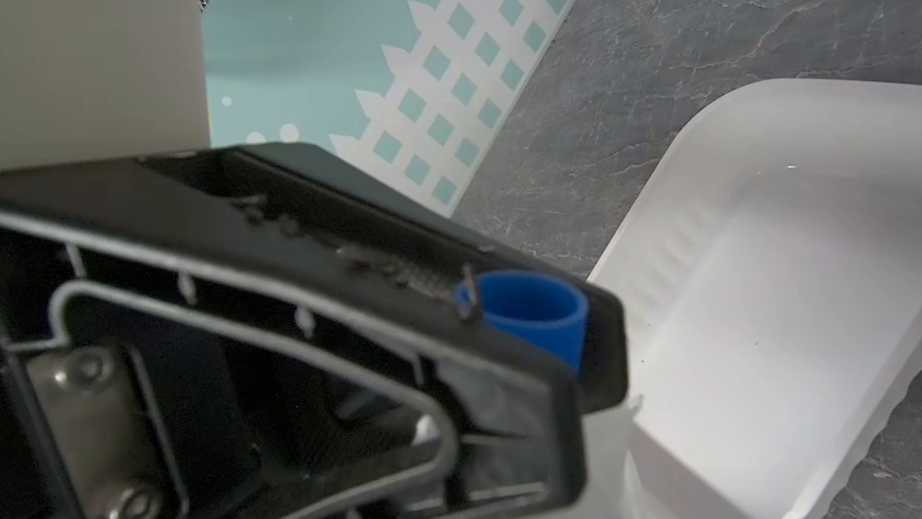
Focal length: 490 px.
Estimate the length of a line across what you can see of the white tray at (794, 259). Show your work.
Actual span ≈ 16.9 cm
Edges: (625, 218), (903, 394)
Apparent span = √((903 − 625)² + (394 − 218)²) = 329 px
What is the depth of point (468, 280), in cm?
6.4
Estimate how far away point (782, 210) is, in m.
0.318
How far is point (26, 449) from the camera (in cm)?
7.5
